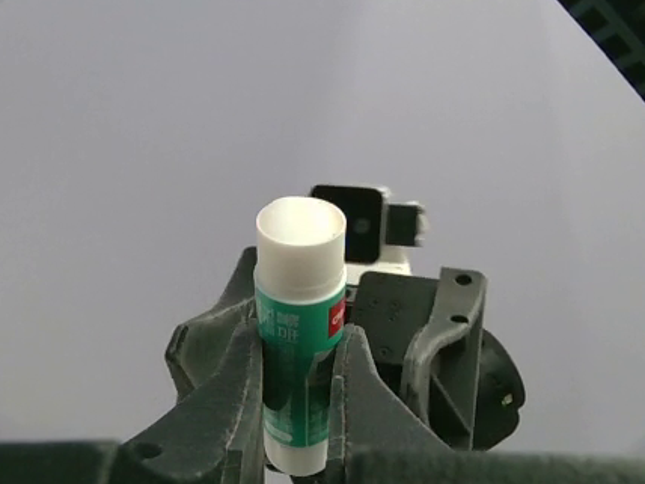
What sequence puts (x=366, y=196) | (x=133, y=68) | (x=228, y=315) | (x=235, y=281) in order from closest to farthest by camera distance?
1. (x=228, y=315)
2. (x=235, y=281)
3. (x=366, y=196)
4. (x=133, y=68)

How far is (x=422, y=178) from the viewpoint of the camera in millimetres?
743

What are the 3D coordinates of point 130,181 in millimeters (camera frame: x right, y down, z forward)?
(-237, -74, 735)

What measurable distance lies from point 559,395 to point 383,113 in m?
0.431

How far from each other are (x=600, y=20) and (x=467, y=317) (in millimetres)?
2672

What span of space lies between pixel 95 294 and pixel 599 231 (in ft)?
2.111

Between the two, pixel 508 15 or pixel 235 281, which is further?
pixel 508 15

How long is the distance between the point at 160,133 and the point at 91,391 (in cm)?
33.4

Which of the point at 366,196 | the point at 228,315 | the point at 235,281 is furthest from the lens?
the point at 366,196

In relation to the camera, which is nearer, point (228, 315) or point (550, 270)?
point (228, 315)

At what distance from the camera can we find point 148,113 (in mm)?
733

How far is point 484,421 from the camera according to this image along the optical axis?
1.086ft

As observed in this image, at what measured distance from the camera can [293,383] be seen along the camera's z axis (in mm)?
132

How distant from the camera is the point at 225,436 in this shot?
80 millimetres

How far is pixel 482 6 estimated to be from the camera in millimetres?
735

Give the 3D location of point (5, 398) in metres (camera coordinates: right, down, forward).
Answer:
(-0.399, 0.197, 0.737)

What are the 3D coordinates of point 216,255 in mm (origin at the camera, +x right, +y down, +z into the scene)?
(-132, 17, 741)

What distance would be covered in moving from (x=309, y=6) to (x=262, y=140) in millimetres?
173

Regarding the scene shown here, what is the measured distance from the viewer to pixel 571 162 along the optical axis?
745 mm

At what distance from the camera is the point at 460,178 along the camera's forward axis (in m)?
0.743

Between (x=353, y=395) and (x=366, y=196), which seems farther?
(x=366, y=196)

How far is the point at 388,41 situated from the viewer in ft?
2.412

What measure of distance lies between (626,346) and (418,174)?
35.7 centimetres
